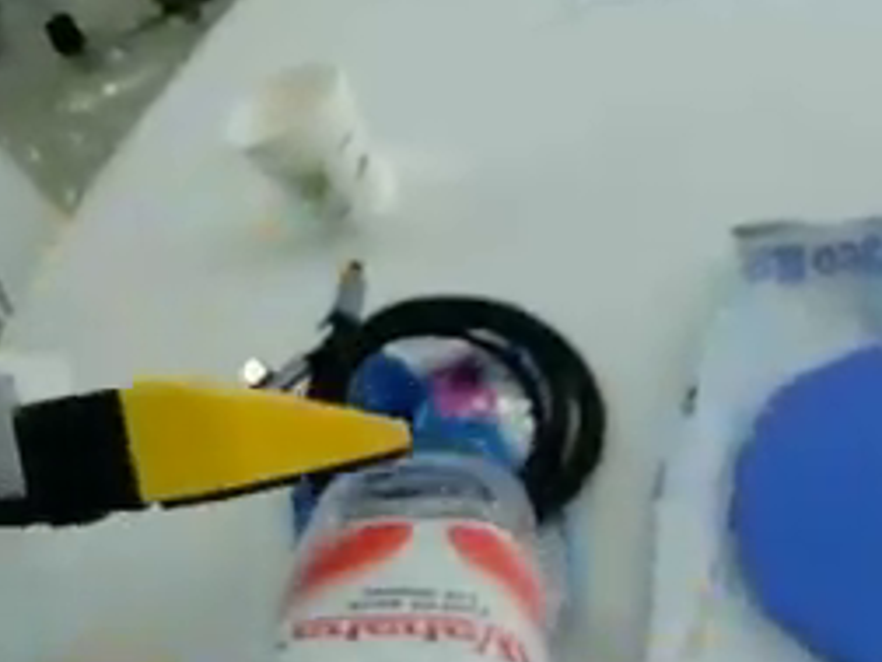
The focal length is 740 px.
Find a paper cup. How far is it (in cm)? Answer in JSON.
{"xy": [299, 124], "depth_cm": 34.8}
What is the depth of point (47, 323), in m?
0.541
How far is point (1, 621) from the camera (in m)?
0.367
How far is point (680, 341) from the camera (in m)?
0.269
